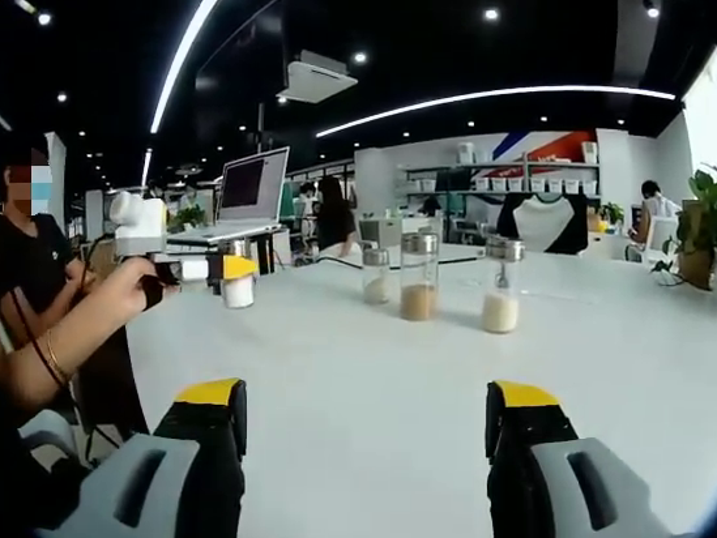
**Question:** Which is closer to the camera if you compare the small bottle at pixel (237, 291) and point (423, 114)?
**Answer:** The small bottle at pixel (237, 291).

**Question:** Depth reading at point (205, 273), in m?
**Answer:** 0.273 metres.

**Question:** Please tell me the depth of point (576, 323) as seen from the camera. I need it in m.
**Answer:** 0.314 metres.

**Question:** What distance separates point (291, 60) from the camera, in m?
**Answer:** 2.221 metres.

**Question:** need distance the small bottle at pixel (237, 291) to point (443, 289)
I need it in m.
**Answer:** 0.382 metres.

